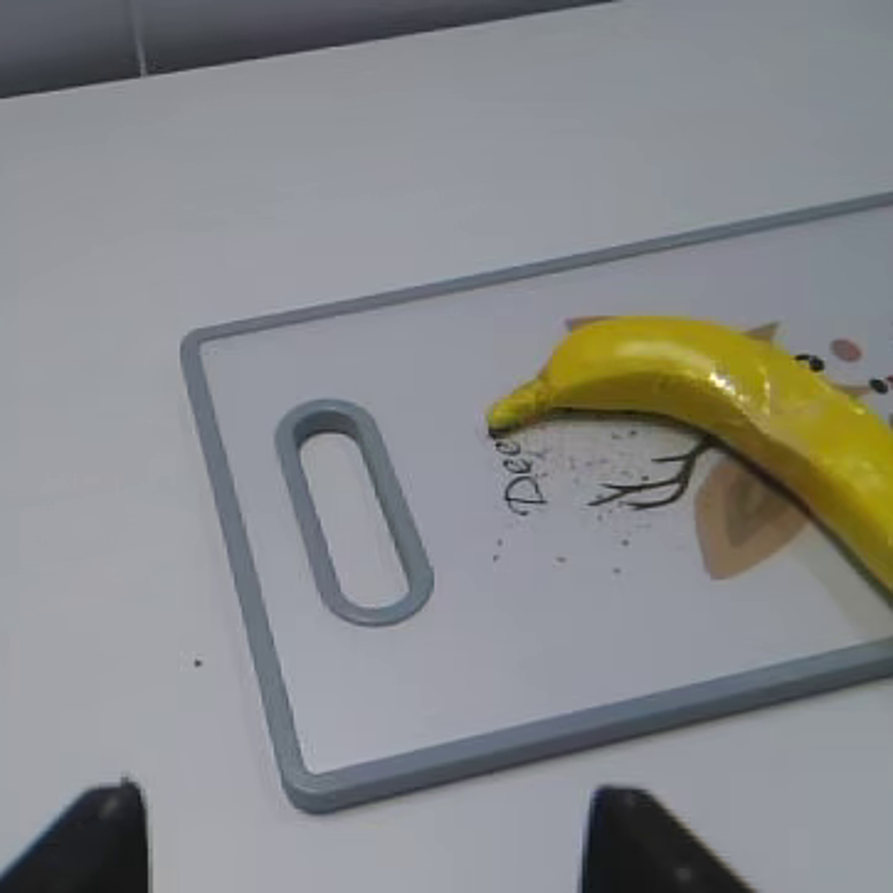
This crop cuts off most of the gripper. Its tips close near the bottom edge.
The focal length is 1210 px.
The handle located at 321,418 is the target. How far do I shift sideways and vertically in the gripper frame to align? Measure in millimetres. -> left by 12 mm, down by 44 mm
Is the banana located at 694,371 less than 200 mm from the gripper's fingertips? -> no
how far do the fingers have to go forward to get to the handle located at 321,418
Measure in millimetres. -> around 369 mm
